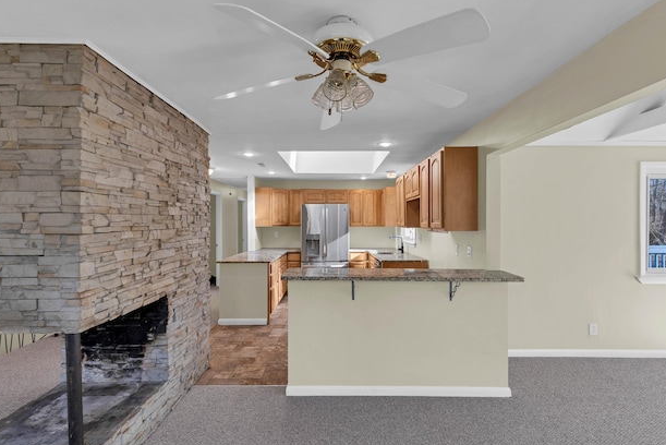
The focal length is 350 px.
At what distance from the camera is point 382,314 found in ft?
9.07

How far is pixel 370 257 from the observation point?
6.22 metres

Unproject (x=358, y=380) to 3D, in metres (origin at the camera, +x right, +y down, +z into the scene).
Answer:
(0.20, 1.24, 2.75)

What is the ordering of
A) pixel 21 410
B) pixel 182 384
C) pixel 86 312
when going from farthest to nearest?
pixel 182 384
pixel 21 410
pixel 86 312

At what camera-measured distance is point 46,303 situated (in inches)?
63.9

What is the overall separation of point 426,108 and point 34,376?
4.05m

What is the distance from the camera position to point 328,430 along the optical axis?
2.29 meters

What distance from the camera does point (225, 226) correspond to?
24.1 feet

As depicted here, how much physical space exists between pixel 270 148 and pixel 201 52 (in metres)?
2.27

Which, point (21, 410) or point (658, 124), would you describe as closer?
point (21, 410)

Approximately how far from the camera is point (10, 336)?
12.3 feet

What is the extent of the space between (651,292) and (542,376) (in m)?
1.50

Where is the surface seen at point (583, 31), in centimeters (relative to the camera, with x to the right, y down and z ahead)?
(115, -88, 158)

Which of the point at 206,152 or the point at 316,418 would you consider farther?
the point at 206,152

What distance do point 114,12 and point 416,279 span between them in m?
2.31

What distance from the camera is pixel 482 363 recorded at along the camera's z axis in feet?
8.98

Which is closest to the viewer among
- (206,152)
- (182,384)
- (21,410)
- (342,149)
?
(21,410)

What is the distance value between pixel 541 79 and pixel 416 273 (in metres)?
1.58

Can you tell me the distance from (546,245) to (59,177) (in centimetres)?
392

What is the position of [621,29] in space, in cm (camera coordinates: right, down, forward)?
(131, -87, 156)

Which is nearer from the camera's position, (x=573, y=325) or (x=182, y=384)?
(x=182, y=384)

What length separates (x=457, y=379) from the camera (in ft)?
8.99

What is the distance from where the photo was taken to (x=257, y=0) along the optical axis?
1356mm
